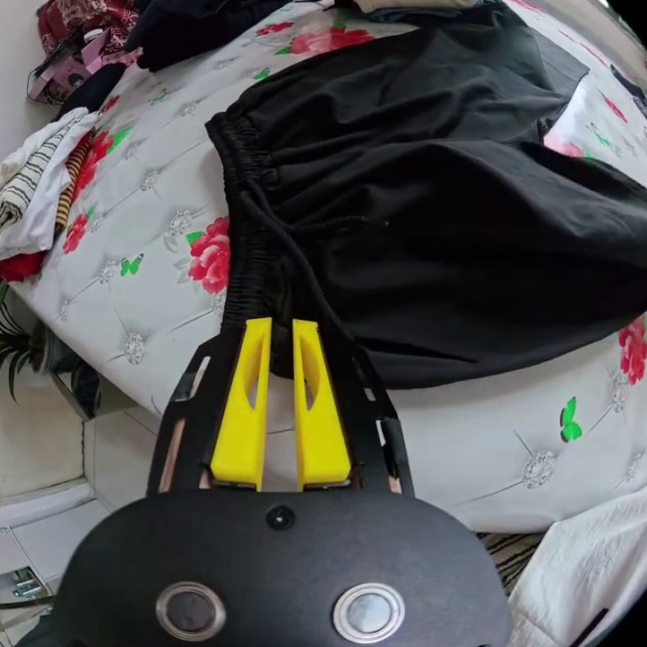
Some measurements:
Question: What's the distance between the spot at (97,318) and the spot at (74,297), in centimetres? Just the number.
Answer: 8.5

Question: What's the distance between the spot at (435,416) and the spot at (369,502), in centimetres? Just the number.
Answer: 14.9

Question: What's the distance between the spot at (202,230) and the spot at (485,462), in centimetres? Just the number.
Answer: 33.4

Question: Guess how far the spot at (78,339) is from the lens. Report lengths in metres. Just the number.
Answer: 0.241

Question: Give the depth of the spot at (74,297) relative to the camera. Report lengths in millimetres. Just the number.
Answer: 250

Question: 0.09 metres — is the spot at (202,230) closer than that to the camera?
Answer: No

